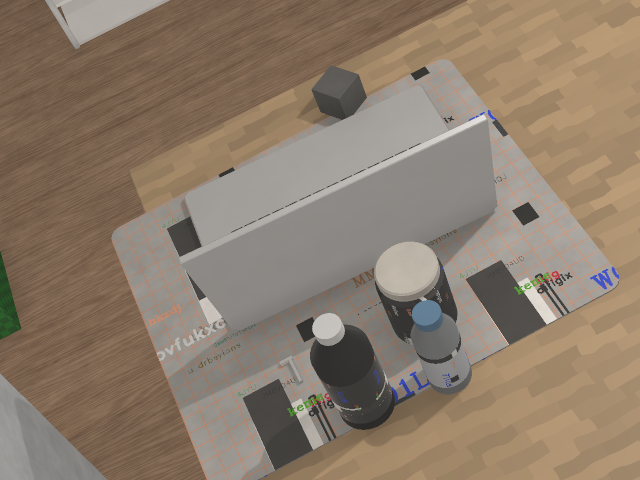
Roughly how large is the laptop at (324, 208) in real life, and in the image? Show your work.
True size ~ 34.5 cm
Edges: (188, 273), (488, 132)
Size in pixels = sqrt((488 - 188)**2 + (273 - 132)**2) = 331 px
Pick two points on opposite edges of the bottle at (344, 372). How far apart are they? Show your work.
True size ~ 6.0 cm
Edges: (323, 383), (376, 357)
Size in pixels = sqrt((376 - 323)**2 + (383 - 357)**2) = 59 px
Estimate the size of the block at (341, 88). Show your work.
True size ~ 6.7 cm
Edges: (324, 112), (354, 73)
Size in pixels = sqrt((354 - 324)**2 + (112 - 73)**2) = 49 px
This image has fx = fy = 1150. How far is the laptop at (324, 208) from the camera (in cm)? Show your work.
Distance = focal length * true size / size in pixels = 1150 * 34.5 / 331 = 119.9 cm
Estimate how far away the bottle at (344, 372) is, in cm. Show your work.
Distance = focal length * true size / size in pixels = 1150 * 6.0 / 59 = 116.9 cm
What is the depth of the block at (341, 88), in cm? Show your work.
Distance = focal length * true size / size in pixels = 1150 * 6.7 / 49 = 157.2 cm
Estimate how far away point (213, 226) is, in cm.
145.8
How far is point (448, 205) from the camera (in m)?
1.303
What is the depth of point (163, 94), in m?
3.063
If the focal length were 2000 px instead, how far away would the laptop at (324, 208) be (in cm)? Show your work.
Distance = focal length * true size / size in pixels = 2000 * 34.5 / 331 = 208.5 cm
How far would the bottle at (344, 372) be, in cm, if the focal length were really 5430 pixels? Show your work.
Distance = focal length * true size / size in pixels = 5430 * 6.0 / 59 = 552.2 cm
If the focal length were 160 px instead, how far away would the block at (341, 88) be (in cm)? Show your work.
Distance = focal length * true size / size in pixels = 160 * 6.7 / 49 = 21.9 cm
